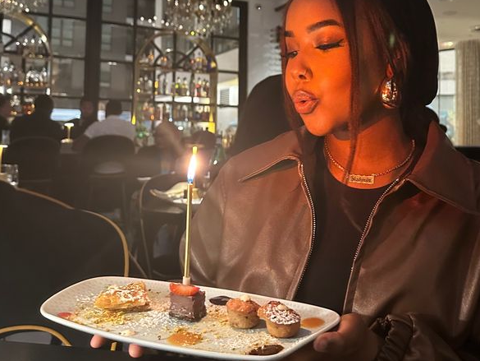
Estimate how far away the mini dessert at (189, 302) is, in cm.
69.6
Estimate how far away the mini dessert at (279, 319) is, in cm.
64.1
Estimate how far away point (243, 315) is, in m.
0.677
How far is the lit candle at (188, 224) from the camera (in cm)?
73.0
